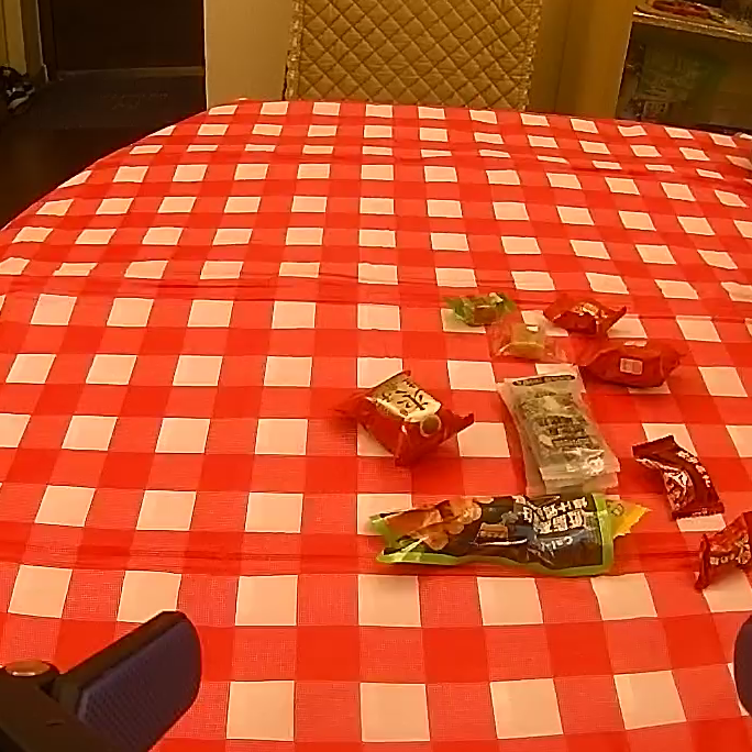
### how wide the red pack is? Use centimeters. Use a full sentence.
The estimated width of the red pack is 4.7 cm.

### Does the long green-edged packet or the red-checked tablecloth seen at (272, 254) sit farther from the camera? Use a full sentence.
Of the two, the long green-edged packet and the red-checked tablecloth, the farther is the red-checked tablecloth.

